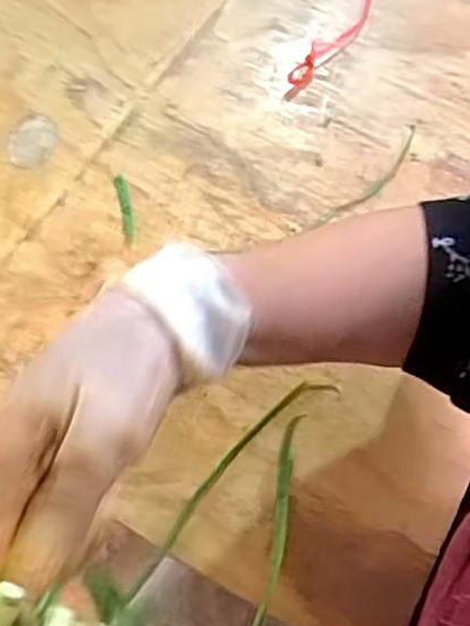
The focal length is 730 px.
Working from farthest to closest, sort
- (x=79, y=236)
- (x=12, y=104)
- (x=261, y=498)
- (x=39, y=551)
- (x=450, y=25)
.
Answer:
1. (x=450, y=25)
2. (x=12, y=104)
3. (x=79, y=236)
4. (x=261, y=498)
5. (x=39, y=551)

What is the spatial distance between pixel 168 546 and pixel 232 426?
76mm

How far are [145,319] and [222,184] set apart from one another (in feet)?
0.848

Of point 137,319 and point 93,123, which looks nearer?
point 137,319

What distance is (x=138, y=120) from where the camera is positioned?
51.9 centimetres

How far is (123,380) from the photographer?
0.238m

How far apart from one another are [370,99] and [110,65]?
195 mm

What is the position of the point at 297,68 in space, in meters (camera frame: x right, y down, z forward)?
(0.047, -0.182, 0.548)

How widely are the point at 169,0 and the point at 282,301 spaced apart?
37.9 cm

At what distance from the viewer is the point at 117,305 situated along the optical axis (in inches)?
10.09

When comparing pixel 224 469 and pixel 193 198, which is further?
pixel 193 198

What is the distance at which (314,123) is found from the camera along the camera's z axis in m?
0.531

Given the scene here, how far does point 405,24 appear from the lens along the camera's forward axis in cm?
58.7

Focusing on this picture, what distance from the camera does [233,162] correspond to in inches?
19.94

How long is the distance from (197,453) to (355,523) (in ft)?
0.311

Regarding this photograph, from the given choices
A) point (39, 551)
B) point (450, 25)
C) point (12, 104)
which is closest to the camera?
point (39, 551)

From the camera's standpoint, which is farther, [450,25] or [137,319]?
[450,25]

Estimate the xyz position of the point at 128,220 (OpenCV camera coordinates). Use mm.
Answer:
(-70, -61, 479)

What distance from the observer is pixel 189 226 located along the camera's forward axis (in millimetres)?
481

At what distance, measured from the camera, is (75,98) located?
20.64 inches

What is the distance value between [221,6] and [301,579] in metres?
0.436

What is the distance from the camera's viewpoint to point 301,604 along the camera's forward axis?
37.6 cm

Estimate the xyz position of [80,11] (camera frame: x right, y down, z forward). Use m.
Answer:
(-0.119, -0.231, 0.561)
